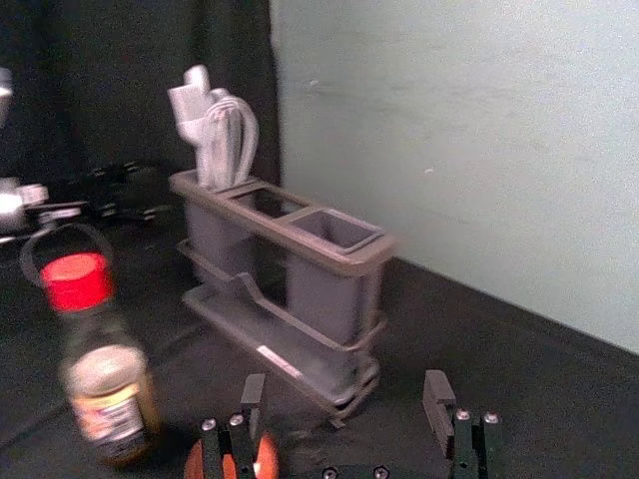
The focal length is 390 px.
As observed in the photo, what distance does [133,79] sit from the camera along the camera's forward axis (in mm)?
835

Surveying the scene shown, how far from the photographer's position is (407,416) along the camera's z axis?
355 mm

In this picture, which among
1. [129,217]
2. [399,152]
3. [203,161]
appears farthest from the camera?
[399,152]

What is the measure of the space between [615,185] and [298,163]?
69.5 centimetres

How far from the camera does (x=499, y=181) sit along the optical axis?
74.7 centimetres

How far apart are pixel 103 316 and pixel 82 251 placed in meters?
0.379

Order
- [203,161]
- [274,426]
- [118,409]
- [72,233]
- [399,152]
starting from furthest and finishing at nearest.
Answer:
[399,152]
[72,233]
[203,161]
[274,426]
[118,409]

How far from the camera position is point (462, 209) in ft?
2.669

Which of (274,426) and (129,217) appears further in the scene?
(129,217)

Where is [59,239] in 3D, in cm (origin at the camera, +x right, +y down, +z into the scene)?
(-38.7, 0.0, 58.2)

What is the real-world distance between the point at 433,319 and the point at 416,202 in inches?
17.68

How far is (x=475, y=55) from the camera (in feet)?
2.284

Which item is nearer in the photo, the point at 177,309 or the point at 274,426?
the point at 274,426

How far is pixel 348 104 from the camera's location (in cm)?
89.2

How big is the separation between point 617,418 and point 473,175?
19.92 inches

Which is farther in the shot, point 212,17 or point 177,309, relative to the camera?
point 212,17

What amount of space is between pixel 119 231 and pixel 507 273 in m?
0.732

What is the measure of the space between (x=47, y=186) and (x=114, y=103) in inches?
18.56

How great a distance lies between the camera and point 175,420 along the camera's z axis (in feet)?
1.125

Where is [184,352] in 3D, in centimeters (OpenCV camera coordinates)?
(-14.1, 11.8, 40.9)

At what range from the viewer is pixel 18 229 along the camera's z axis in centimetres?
41.9

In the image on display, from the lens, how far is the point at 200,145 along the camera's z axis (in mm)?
374

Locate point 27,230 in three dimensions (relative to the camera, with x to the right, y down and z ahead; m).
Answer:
(-0.320, -0.011, 0.428)
